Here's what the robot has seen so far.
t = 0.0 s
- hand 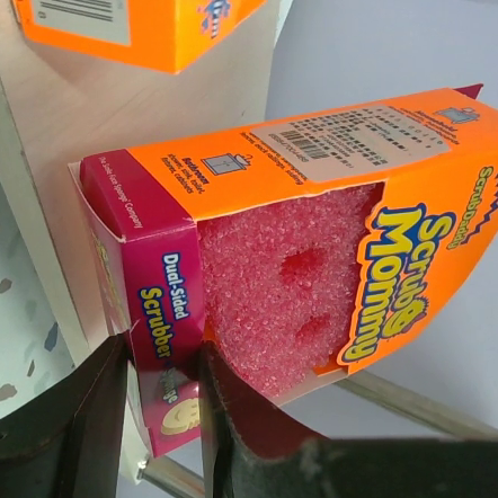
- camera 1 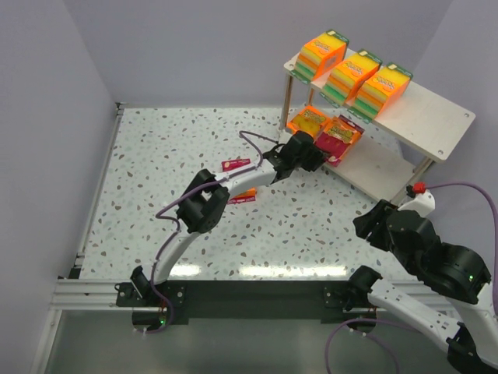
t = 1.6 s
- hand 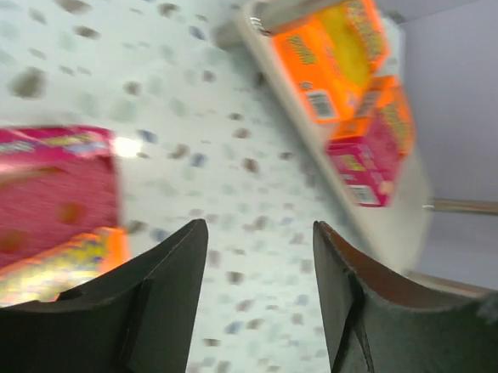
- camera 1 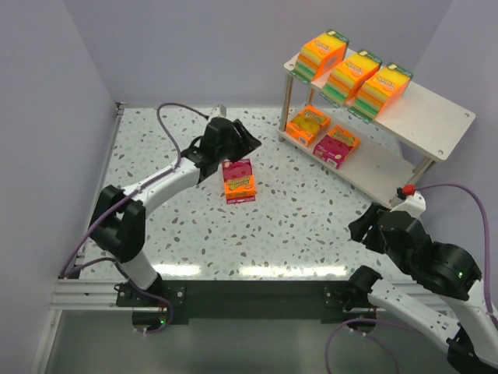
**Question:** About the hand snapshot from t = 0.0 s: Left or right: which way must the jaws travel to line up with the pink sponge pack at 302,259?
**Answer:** right

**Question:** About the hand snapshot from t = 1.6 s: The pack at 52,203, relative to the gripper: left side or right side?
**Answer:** left

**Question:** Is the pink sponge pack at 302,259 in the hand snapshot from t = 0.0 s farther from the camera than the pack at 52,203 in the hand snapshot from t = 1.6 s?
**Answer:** no

